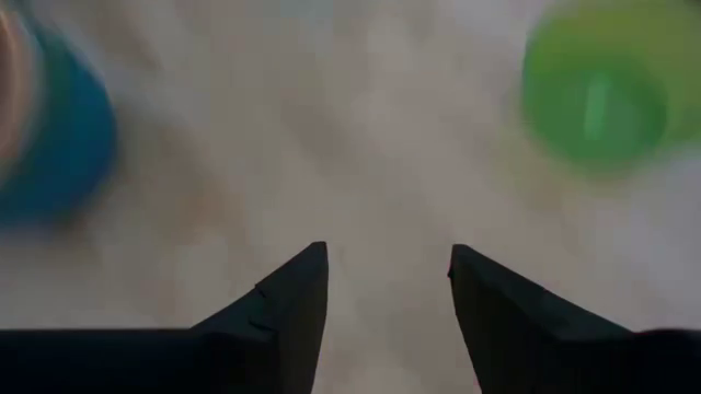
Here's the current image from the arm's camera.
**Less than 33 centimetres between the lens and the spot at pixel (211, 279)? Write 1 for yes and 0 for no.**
1

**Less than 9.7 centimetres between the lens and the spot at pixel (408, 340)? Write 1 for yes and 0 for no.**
0

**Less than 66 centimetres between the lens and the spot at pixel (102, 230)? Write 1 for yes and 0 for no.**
1

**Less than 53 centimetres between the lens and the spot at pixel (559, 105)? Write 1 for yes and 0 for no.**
1

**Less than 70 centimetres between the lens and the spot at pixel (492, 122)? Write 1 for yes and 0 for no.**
1

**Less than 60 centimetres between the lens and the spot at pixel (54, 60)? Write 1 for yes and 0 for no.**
1

